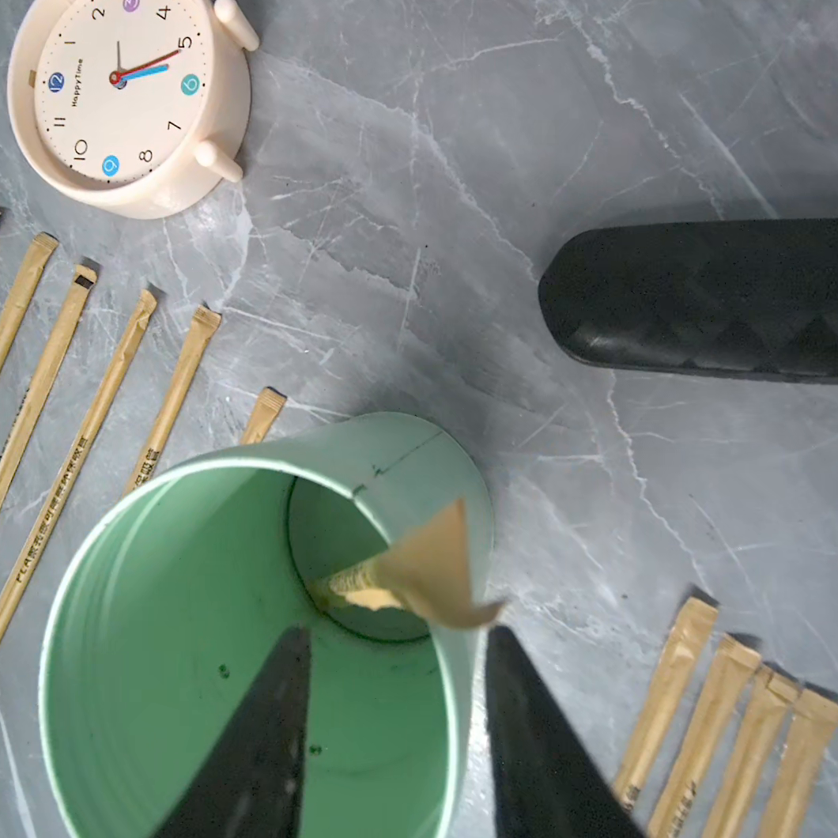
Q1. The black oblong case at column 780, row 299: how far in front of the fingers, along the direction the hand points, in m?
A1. ~0.13 metres

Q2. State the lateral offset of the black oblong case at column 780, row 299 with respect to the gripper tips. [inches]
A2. right 6 inches

